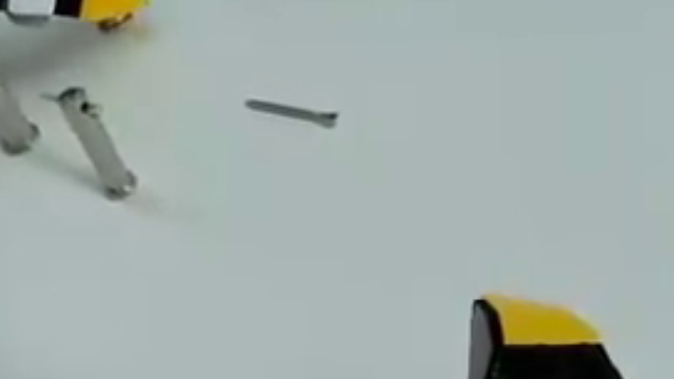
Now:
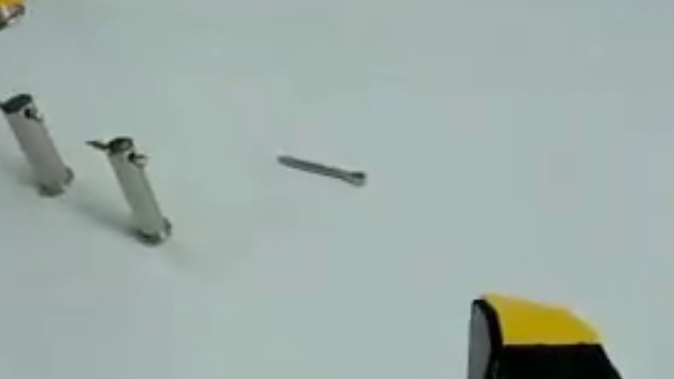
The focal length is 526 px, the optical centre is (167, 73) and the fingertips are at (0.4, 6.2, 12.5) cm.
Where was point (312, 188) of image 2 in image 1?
[282, 132]
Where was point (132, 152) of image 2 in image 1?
[85, 102]
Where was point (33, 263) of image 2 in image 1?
out of view
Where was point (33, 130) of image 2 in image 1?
out of view
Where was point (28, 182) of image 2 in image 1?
out of view
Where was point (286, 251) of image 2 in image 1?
[256, 201]
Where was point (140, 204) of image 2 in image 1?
[101, 157]
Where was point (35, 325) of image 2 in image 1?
[3, 289]
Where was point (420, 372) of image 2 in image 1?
[401, 331]
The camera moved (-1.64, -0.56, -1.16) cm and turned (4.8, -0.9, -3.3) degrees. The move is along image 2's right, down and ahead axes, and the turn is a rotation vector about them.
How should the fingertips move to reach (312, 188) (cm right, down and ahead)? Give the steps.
Match in image 1: (282, 132)
Lens distortion: too large to triangulate
Depth by eye ≈ 27.0 cm
Right of the camera ≈ 7.8 cm
Down from the camera ≈ 6.2 cm
Offset = (right, down, depth) - fingertips = (7.8, 6.2, 27.0) - (0.4, 6.2, 12.5) = (7.4, 0.0, 14.5) cm
Between the fingers? no
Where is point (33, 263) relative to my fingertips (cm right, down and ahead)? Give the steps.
Match in image 1: out of view, so can't triangulate
Depth by eye ≈ 26.9 cm
Right of the camera ≈ -7.3 cm
Down from the camera ≈ 10.5 cm
Offset = (right, down, depth) - fingertips = (-7.3, 10.5, 26.9) - (0.4, 6.2, 12.5) = (-7.7, 4.3, 14.4) cm
Between the fingers? no
